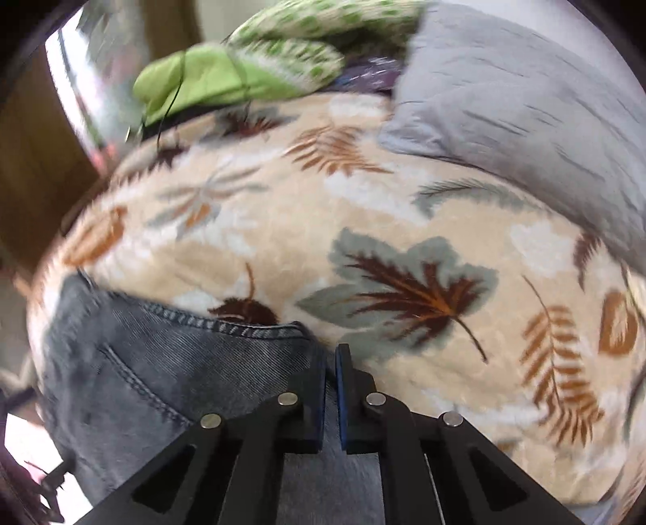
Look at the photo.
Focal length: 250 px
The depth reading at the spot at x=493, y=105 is 8 inches.
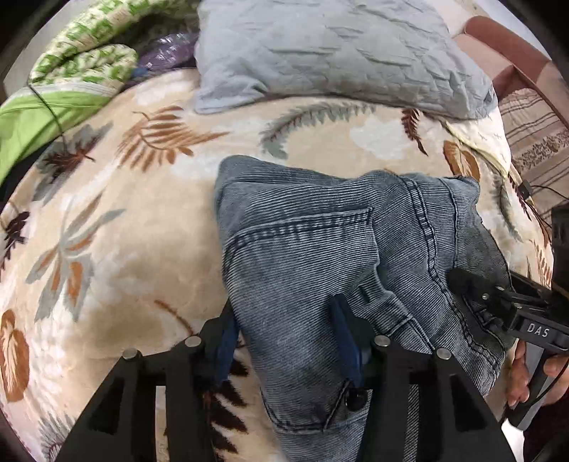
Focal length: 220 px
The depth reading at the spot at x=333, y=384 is 3 inches.
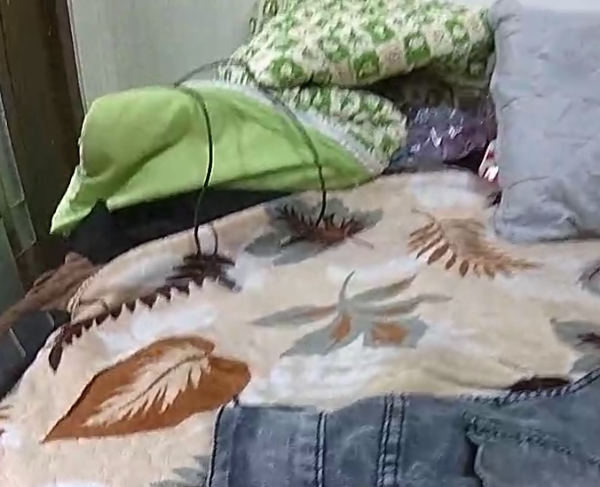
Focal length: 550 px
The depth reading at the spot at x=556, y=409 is 13 inches.
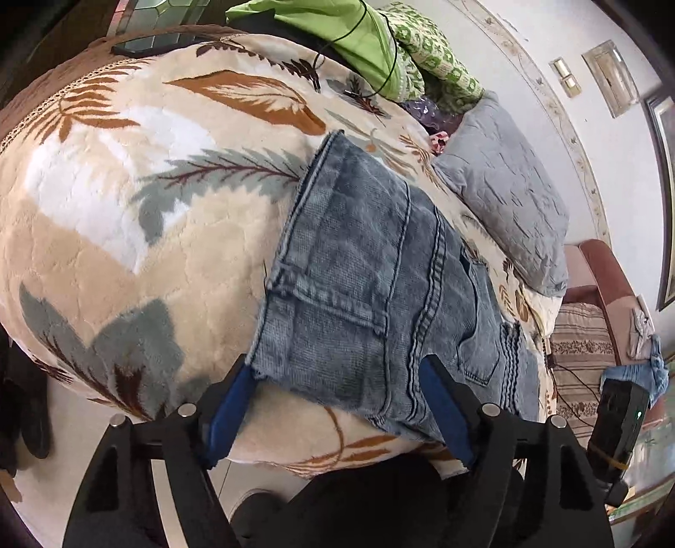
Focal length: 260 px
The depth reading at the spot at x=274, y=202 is 6 inches.
